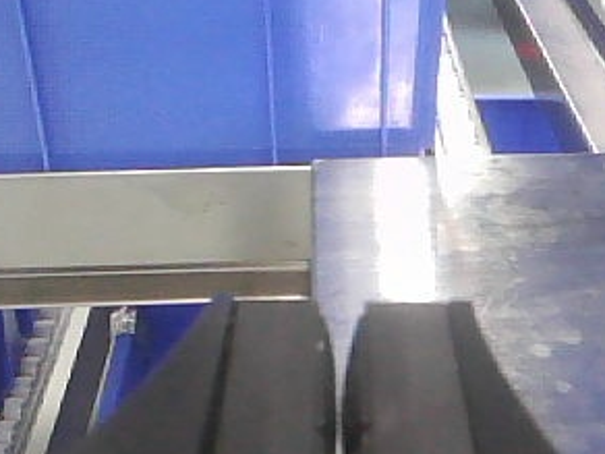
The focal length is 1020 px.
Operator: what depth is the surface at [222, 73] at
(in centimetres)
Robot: 57 centimetres
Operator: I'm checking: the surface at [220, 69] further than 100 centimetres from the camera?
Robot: no
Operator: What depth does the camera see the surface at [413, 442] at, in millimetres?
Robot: 92 millimetres
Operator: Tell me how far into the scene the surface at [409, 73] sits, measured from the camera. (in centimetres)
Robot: 58 centimetres
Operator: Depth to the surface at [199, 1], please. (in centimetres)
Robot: 55 centimetres
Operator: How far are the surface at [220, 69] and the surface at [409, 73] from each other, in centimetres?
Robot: 11 centimetres
